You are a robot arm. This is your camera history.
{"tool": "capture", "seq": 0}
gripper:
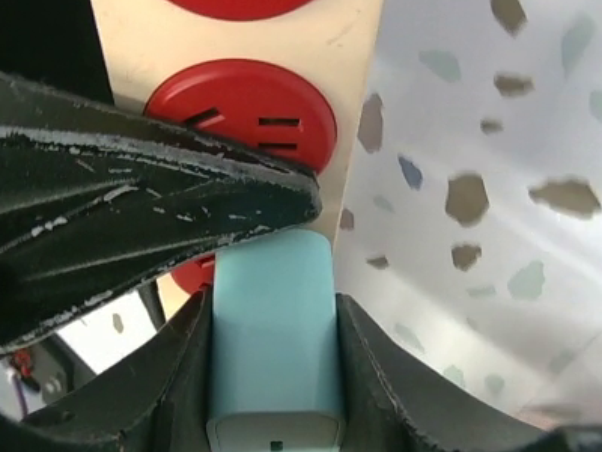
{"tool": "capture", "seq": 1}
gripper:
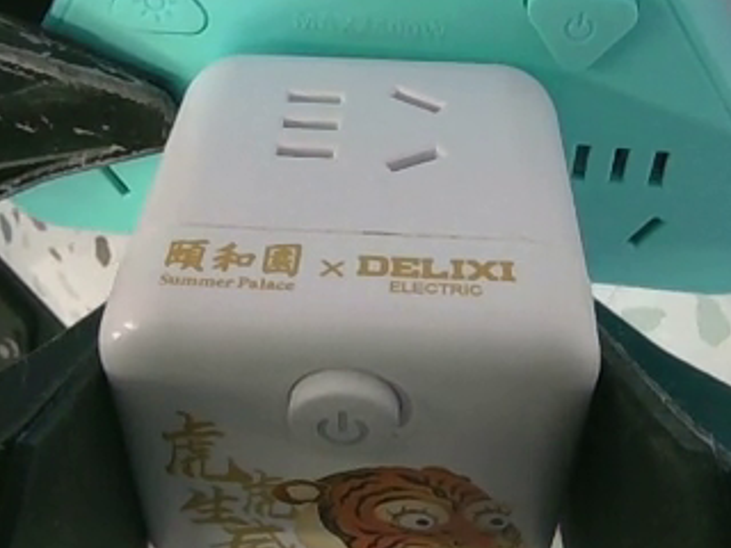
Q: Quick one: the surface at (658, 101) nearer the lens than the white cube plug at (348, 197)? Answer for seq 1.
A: No
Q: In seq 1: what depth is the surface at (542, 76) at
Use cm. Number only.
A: 13.6
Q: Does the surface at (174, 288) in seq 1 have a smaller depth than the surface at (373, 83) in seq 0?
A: Yes
